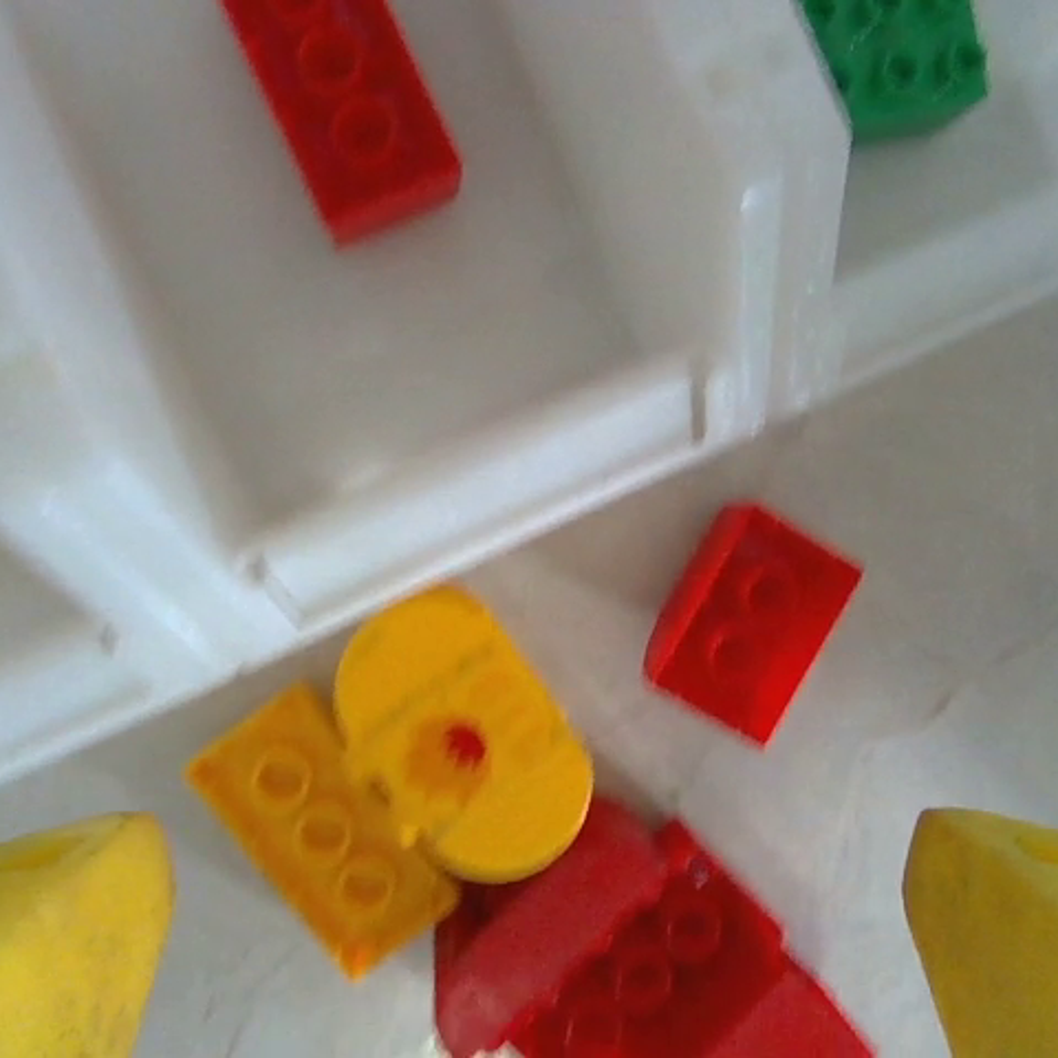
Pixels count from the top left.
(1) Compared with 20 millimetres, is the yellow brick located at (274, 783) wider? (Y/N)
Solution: Y.
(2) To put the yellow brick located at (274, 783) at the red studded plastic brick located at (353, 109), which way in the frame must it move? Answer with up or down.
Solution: up
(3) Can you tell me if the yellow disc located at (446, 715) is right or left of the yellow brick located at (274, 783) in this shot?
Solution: right
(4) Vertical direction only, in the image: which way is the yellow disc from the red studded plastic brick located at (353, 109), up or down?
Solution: down
